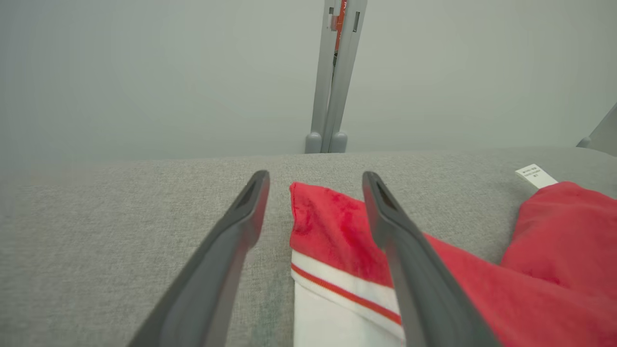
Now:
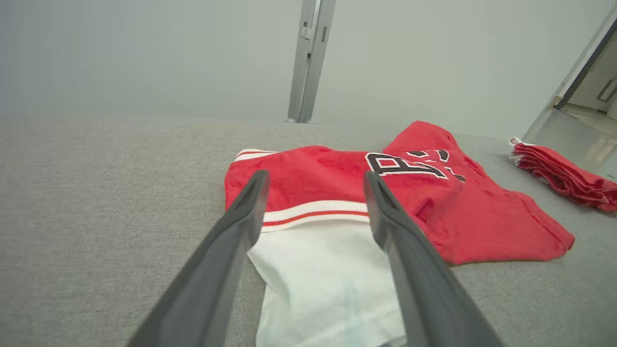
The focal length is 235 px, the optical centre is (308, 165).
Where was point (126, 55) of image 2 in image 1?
[104, 69]
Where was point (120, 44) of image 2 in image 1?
[95, 56]
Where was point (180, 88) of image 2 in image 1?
[175, 106]
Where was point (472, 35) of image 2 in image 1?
[545, 13]
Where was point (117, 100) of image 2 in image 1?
[102, 125]
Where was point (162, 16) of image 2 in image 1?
[143, 15]
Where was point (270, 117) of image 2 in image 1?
[289, 132]
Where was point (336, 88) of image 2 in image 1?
[371, 91]
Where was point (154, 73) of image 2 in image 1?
[142, 89]
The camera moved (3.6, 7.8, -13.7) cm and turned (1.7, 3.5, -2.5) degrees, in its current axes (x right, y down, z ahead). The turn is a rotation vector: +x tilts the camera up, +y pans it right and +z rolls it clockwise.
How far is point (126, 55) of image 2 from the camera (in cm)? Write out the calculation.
Match in image 1: (104, 69)
Lens distortion: too large to triangulate
Depth by eye ≈ 53.3 cm
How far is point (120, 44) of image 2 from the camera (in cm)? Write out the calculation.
Match in image 1: (95, 56)
Lens distortion: too large to triangulate
Depth by eye ≈ 51.8 cm
